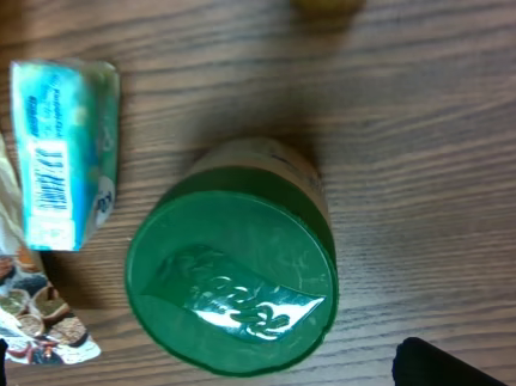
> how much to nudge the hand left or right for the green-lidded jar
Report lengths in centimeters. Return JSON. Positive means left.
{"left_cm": -0.7}
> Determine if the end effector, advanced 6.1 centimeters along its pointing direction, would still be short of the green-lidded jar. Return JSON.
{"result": false}
